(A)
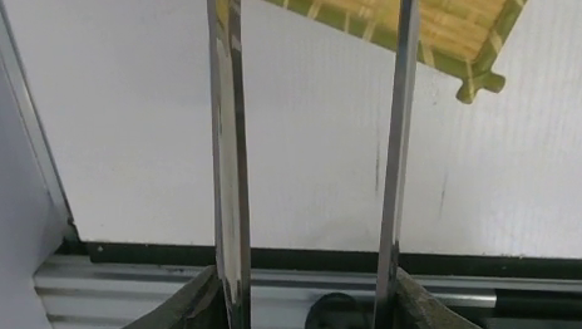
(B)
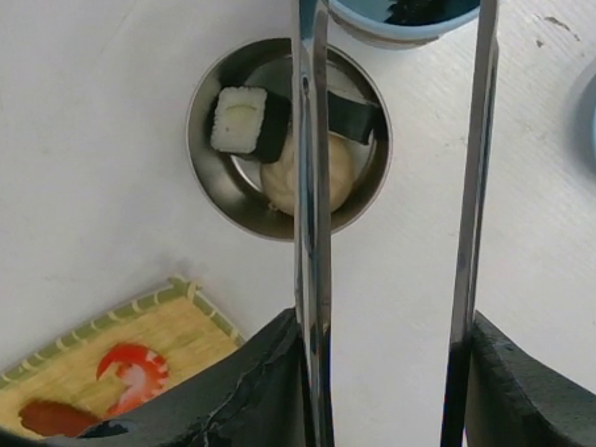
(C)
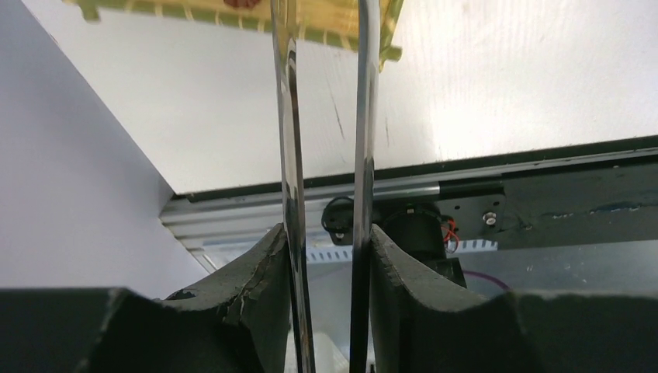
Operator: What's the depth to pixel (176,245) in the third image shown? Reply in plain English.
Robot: Close to 46.0 cm.
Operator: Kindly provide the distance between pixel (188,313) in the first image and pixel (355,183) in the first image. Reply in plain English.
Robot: Close to 24.1 cm.
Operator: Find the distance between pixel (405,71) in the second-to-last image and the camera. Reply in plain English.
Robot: About 36.7 cm.
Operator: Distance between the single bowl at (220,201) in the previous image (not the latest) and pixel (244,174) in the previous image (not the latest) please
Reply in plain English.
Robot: They're about 2.4 cm apart.
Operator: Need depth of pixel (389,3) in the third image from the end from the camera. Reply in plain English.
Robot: Estimated at 27.1 cm.
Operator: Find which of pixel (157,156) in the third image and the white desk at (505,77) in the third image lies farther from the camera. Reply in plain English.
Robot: That's pixel (157,156) in the third image.
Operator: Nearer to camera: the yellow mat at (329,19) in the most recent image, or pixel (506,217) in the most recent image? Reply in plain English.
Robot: That's the yellow mat at (329,19) in the most recent image.
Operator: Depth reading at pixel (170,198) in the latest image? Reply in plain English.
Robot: It's 44.9 cm away.
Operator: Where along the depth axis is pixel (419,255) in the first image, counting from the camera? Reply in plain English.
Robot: Pixel (419,255) in the first image sits about 35.8 cm away.
